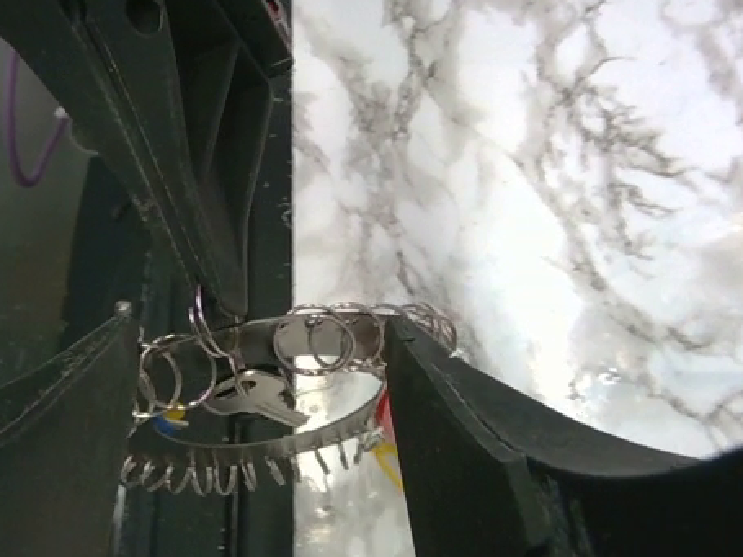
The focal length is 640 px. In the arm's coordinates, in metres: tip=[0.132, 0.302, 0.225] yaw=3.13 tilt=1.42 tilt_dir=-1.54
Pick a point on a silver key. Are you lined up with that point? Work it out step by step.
Silver key: at (265, 389)
Where the gripper would land if it went straight down: (380, 494)
Error right in the picture ≈ -0.011 m
Error up in the picture ≈ 0.001 m
Picture right, in the arm's axes = (cos(yaw), sin(yaw)) = (cos(3.13), sin(3.13)) = (-1.000, 0.012)
Picture up, in the arm's axes = (-sin(yaw), cos(yaw)) = (-0.012, -1.000)
Move = error right · picture right + error up · picture up = -0.011 · (-1.000, 0.012) + 0.001 · (-0.012, -1.000) = (0.011, -0.001) m
New position = tip + move = (0.132, 0.302) + (0.011, -0.001) = (0.143, 0.301) m
Distance to move = √(0.011² + (-0.001)²) = 0.011 m
Lined up (within 0.02 m)? 0.011 < 0.02, so yes
